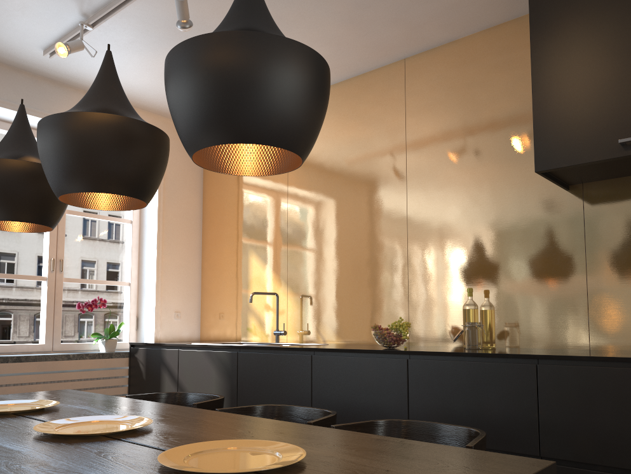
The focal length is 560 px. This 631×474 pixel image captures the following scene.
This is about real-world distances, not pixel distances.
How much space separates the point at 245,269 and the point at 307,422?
2.77 metres

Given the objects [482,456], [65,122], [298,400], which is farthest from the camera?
[298,400]

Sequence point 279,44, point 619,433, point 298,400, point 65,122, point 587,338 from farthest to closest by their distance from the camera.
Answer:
1. point 298,400
2. point 587,338
3. point 619,433
4. point 65,122
5. point 279,44

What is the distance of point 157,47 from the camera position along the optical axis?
3.70 metres

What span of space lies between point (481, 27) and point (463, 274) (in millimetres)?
1481

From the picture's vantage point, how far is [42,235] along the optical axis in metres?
47.8

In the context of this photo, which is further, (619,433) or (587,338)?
(587,338)

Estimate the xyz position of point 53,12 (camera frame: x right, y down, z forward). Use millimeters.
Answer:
(-1494, -1272, 3305)

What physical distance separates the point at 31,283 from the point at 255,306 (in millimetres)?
48172

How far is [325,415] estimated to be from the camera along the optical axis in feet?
7.30

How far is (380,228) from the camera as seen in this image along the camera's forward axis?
149 inches

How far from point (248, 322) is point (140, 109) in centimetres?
196

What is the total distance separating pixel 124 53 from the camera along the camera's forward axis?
12.4ft

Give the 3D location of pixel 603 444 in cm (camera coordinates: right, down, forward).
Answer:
(112, 80, 212)

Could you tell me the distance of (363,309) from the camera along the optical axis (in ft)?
12.5

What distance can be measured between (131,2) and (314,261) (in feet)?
6.63

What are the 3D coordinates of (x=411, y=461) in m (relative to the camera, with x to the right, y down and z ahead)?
(0.23, 0.54, 1.32)

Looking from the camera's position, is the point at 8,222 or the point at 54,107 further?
the point at 54,107

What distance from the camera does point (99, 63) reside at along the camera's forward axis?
392 centimetres

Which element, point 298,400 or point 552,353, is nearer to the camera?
point 552,353

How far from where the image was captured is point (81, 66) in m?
3.96

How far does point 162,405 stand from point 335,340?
1.80 m

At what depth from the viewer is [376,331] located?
9.97 feet
